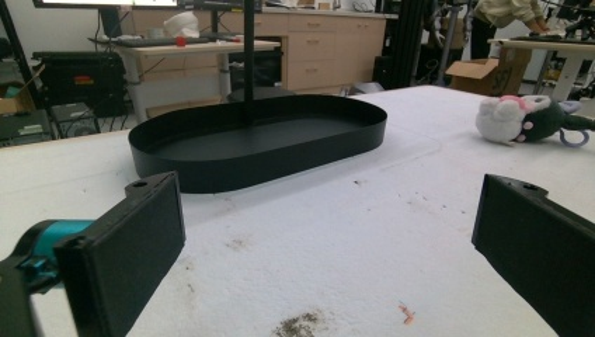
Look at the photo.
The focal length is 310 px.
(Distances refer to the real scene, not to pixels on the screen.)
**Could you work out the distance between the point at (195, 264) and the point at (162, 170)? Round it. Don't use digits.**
ten centimetres

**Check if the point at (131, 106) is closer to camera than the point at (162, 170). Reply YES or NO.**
NO

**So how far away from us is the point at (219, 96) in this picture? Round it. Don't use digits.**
two hundred four centimetres

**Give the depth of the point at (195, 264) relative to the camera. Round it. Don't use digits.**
eighteen centimetres

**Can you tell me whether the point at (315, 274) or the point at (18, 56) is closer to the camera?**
the point at (315, 274)

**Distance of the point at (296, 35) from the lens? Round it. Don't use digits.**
two hundred seventy-eight centimetres

